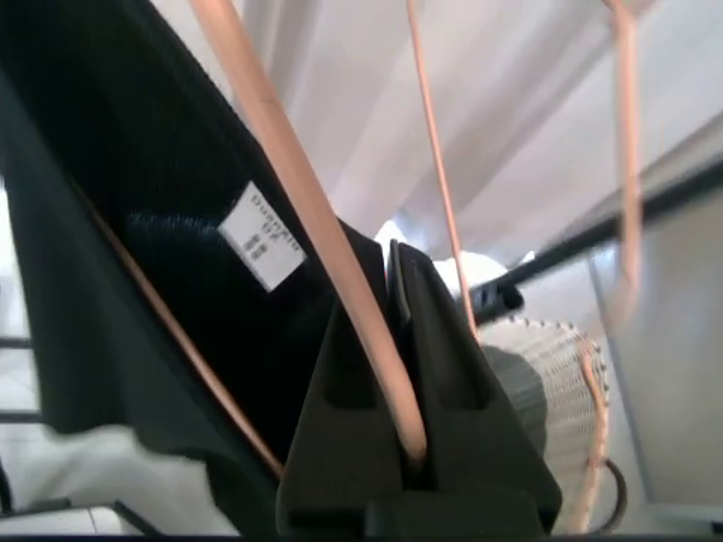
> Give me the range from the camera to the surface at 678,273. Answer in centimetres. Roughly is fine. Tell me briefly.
Its depth is about 136 cm.
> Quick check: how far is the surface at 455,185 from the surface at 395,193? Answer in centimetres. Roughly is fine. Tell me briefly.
13 cm
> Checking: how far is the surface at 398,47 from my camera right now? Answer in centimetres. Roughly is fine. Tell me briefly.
70 cm.
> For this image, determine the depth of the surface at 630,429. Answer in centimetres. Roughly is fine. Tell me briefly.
Looks like 141 cm.
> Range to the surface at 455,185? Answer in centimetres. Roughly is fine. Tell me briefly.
Estimated at 102 cm.
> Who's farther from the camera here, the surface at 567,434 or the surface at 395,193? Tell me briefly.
The surface at 395,193 is the more distant one.
